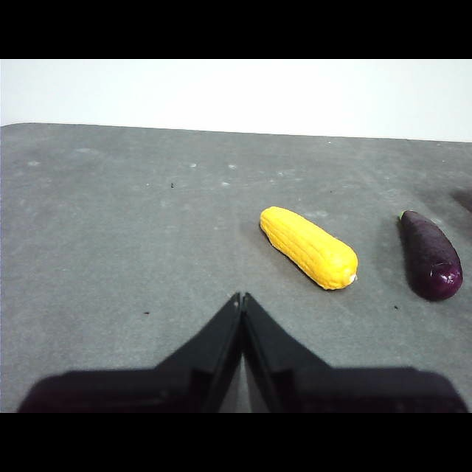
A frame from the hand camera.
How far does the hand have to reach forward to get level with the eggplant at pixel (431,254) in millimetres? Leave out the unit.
177

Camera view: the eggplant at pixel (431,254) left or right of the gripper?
right

